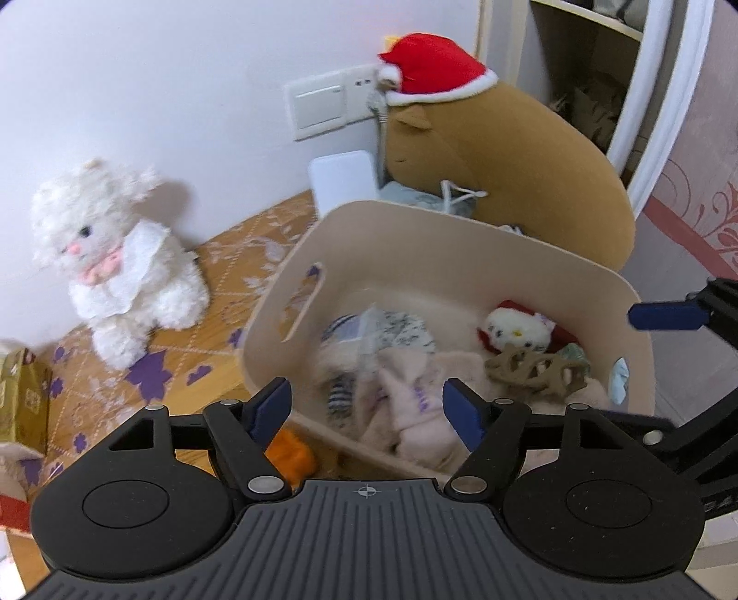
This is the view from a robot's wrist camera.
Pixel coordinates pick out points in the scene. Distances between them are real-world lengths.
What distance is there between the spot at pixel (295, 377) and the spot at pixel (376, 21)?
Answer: 47.1 cm
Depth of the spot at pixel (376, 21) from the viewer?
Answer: 36.4 cm
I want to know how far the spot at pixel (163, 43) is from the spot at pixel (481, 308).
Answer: 44.8 cm
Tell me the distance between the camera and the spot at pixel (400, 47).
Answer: 36.5 cm
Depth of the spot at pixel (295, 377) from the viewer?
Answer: 29.8 cm
